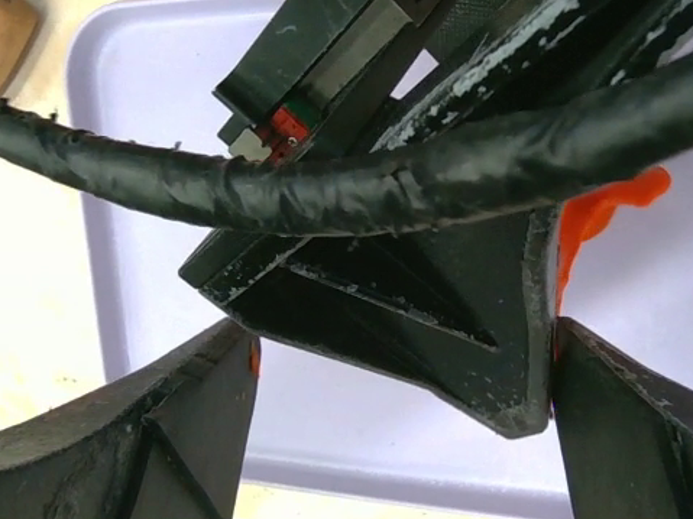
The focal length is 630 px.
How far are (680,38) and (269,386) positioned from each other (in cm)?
26.9

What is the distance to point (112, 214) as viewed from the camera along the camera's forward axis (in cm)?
31.5

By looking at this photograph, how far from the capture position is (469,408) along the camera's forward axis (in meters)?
0.140

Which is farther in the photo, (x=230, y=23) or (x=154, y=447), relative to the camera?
(x=230, y=23)

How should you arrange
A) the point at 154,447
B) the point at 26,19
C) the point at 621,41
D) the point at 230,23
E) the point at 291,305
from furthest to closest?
1. the point at 26,19
2. the point at 230,23
3. the point at 291,305
4. the point at 154,447
5. the point at 621,41

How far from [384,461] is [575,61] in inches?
10.00

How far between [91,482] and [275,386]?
0.745 ft

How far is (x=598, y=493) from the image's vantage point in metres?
0.105

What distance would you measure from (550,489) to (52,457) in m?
0.238

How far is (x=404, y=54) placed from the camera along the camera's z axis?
10.0cm

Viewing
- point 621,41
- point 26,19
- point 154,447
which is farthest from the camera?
point 26,19

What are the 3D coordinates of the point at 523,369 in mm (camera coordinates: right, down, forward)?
(35, 22, 123)

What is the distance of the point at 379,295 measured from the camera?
0.115m

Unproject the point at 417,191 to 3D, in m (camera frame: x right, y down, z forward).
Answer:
(0.007, -0.007, 0.063)

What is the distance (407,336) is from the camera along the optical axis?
12.7 cm

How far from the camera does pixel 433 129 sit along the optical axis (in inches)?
2.89

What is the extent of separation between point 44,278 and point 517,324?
298mm

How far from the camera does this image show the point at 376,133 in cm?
8.6

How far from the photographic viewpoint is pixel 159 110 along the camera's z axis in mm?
293

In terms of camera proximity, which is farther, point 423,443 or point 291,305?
point 423,443

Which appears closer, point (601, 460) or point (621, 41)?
point (621, 41)

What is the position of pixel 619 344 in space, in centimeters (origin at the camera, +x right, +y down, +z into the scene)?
(10.9, 3.4, 24.0)

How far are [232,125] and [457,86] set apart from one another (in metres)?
0.064
